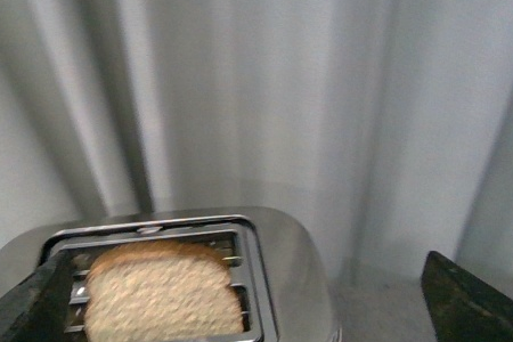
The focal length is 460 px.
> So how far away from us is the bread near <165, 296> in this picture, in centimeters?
31.3cm.
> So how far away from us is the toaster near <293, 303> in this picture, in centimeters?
30.5cm.
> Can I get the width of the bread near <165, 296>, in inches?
3.9in.
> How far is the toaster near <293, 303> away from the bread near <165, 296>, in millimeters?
87mm.
